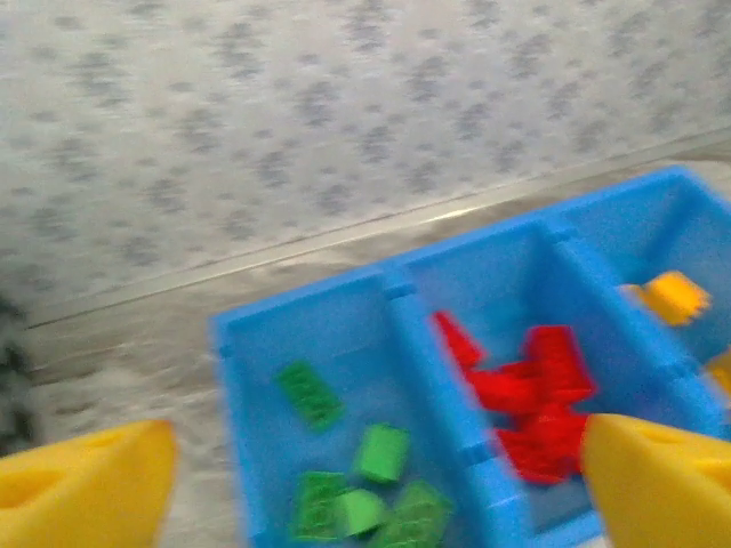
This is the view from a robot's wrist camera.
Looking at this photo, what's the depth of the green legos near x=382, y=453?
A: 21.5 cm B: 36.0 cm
B
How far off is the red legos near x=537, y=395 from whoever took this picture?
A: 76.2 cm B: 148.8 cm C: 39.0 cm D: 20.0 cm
C
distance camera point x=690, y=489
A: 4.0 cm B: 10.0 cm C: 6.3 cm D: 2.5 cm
C
